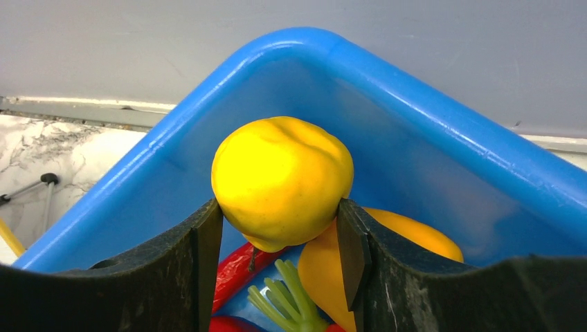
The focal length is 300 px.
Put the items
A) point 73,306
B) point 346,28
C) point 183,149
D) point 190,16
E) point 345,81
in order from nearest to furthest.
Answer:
1. point 73,306
2. point 345,81
3. point 183,149
4. point 346,28
5. point 190,16

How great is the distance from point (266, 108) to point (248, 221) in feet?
0.219

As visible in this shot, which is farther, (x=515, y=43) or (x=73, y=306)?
(x=515, y=43)

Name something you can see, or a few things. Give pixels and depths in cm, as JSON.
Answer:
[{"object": "round yellow fruit", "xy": [280, 173], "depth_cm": 12.2}]

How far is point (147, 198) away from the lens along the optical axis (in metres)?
0.155

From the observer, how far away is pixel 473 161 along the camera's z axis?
9.8 centimetres

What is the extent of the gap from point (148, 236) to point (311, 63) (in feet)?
0.424

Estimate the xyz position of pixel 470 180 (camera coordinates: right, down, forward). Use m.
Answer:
(0.062, 0.005, 0.105)

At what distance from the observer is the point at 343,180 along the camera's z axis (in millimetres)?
138

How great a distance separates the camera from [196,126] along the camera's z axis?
149 mm

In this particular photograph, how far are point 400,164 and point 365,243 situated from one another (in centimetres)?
6.0

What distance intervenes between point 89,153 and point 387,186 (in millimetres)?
369

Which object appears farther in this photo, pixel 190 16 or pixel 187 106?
pixel 190 16

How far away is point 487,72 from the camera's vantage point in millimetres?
178

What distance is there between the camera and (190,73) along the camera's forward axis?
28.0cm

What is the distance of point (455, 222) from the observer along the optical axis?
13.4 centimetres

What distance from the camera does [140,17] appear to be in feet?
0.732

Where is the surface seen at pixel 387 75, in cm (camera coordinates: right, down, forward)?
(3.6, -3.6, 11.7)
